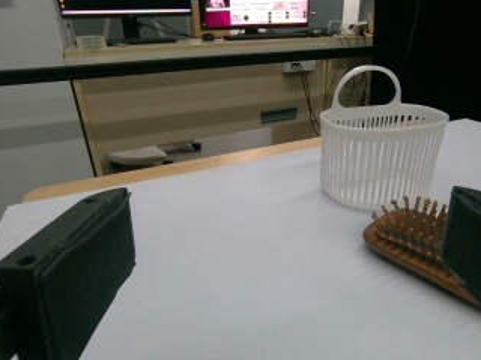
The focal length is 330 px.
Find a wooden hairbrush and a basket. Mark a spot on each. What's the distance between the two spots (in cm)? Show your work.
Wooden hairbrush: at (402, 236), depth ≈ 26.4 cm
Basket: at (382, 138), depth ≈ 31.2 cm
Offset in the image plane ≈ 8.6 cm
Depth offset = 31.2 − 26.4 = 4.8 cm
Straight-line distance = √(offset in the image plane² + depth offset²) = √(8.6² + 4.8²) = 9.8 cm
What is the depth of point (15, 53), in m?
1.133
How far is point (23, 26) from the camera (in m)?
1.115
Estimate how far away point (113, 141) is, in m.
1.406
